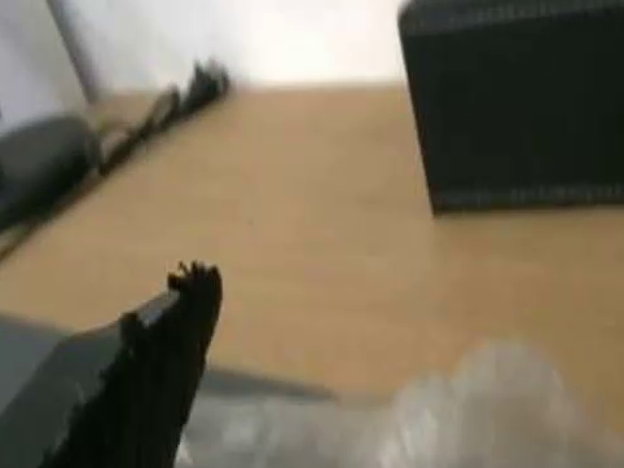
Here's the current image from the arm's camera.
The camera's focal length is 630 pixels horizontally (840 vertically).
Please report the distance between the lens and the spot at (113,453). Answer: Depth: 9.0 centimeters.
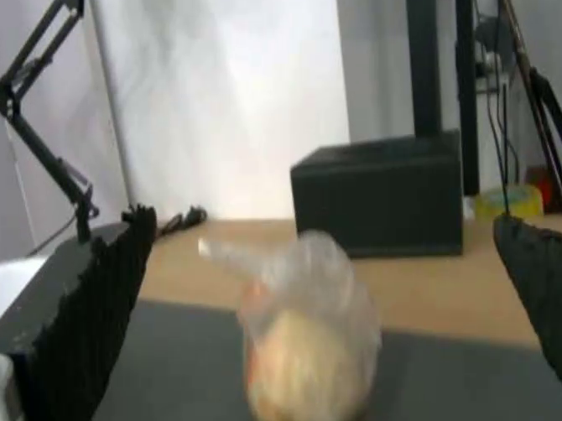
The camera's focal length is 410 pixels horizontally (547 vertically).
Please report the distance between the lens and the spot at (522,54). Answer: Depth: 209.9 centimeters.
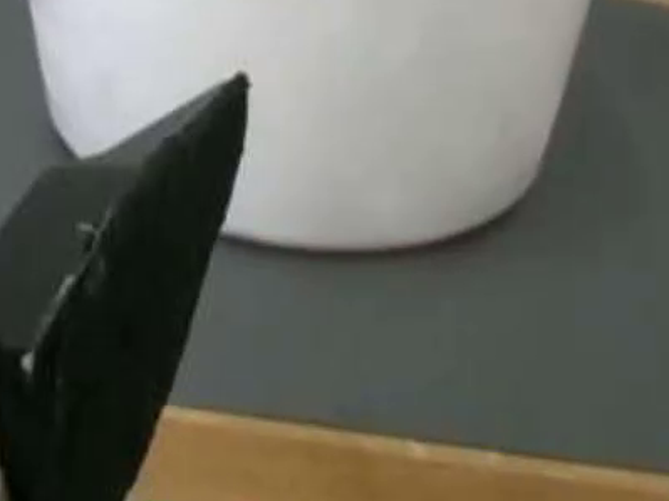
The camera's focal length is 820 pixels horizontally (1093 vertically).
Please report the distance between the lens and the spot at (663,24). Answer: Depth: 50.9 centimeters.
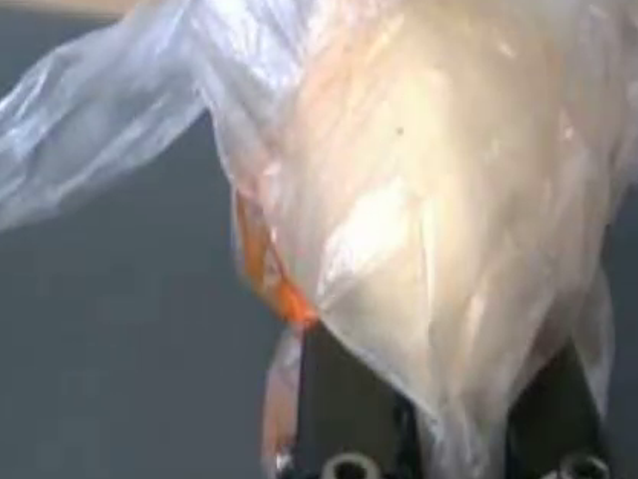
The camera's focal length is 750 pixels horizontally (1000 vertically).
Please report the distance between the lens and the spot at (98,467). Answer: Depth: 16.0 centimeters.
